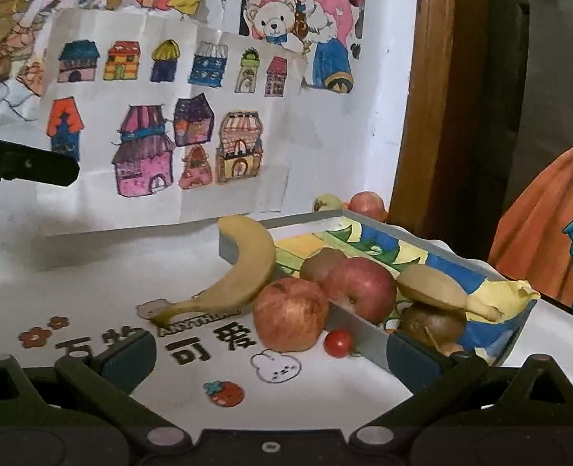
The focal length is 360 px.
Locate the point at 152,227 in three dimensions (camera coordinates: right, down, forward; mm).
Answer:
(-173, -7, 439)

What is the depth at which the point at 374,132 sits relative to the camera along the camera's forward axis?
679 millimetres

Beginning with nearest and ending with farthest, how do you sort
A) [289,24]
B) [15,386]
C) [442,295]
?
[15,386]
[442,295]
[289,24]

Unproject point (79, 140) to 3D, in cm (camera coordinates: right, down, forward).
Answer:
(-22.9, -10.6, 34.1)

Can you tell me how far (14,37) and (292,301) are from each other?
38.6cm

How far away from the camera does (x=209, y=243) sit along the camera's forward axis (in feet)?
1.60

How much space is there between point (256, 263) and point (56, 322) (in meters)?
0.20

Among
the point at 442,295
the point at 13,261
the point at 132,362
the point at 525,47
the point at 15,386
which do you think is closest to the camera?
the point at 15,386

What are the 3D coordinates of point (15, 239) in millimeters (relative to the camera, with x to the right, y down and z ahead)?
(-307, 4, 321)

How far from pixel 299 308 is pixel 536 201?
0.66 metres

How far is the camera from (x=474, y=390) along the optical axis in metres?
0.07

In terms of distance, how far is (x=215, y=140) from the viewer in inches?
17.93

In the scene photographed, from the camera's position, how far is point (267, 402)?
239 mm

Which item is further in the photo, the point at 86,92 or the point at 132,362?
the point at 86,92

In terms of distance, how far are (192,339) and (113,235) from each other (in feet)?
0.64

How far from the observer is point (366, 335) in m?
0.29

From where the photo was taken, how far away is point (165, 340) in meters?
0.29

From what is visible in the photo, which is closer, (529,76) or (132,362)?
(132,362)

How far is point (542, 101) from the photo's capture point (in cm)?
58.1

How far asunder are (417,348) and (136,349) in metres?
0.09

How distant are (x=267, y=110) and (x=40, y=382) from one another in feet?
1.59

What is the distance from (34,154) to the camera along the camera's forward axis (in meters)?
0.15

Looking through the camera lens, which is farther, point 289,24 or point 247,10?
point 289,24
